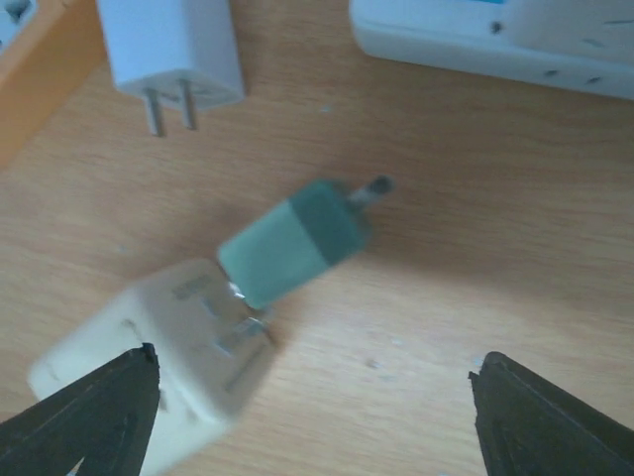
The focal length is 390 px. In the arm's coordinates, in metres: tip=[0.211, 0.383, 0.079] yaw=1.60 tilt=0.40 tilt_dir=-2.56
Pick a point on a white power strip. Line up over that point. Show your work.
White power strip: pixel (573, 45)
Where the gripper would land: (353, 298)
Offset right in the picture ≈ 0.060 m
Offset up in the picture ≈ 0.082 m
Picture right, in the arm's axes = (cos(yaw), sin(yaw)) = (cos(1.60), sin(1.60)) = (-0.029, 1.000)
Picture up, in the arm's axes = (-sin(yaw), cos(yaw)) = (-1.000, -0.029)
Move = offset right × picture right + offset up × picture up = 0.060 × (-0.029, 1.000) + 0.082 × (-1.000, -0.029) = (-0.084, 0.058) m
Target = tip + move = (0.211, 0.383) + (-0.084, 0.058) = (0.127, 0.441) m
Length of the move = √((-0.084)² + 0.058²) = 0.102 m
Lined up before moving (within 0.02 m)? 0.102 ≥ 0.02, so no
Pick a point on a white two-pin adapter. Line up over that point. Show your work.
White two-pin adapter: pixel (172, 50)
Where the gripper would land: (353, 298)
Offset right in the picture ≈ -0.048 m
Offset up in the picture ≈ 0.085 m
Picture right, in the arm's axes = (cos(yaw), sin(yaw)) = (cos(1.60), sin(1.60)) = (-0.029, 1.000)
Picture up, in the arm's axes = (-sin(yaw), cos(yaw)) = (-1.000, -0.029)
Move = offset right × picture right + offset up × picture up = -0.048 × (-0.029, 1.000) + 0.085 × (-1.000, -0.029) = (-0.084, -0.050) m
Target = tip + move = (0.211, 0.383) + (-0.084, -0.050) = (0.127, 0.333) m
Length of the move = √((-0.084)² + (-0.050)²) = 0.098 m
Lined up before moving (within 0.02 m)? 0.098 ≥ 0.02, so no
